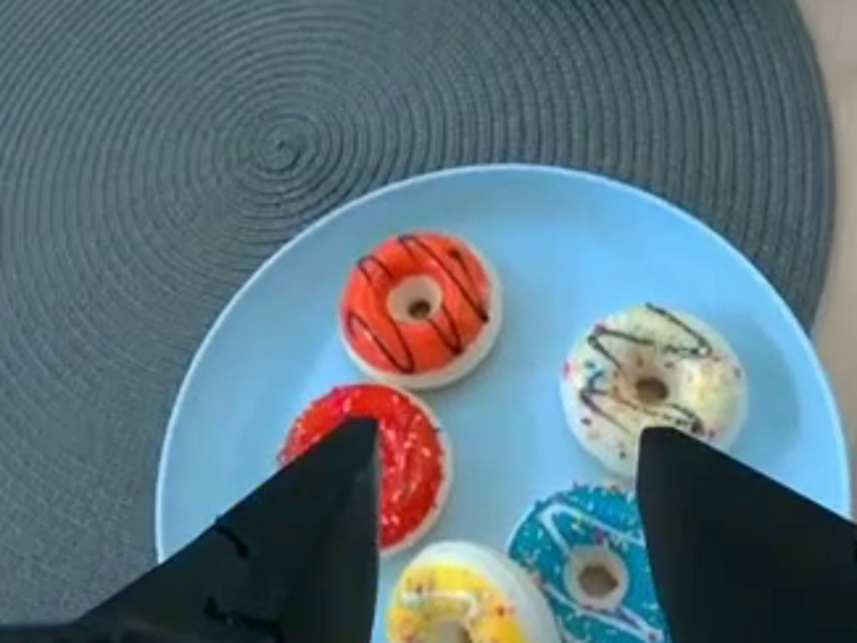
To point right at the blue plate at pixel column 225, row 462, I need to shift 7.5 centimetres left and 7.4 centimetres down.
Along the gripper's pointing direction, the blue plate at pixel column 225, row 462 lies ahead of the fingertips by 12.7 centimetres.
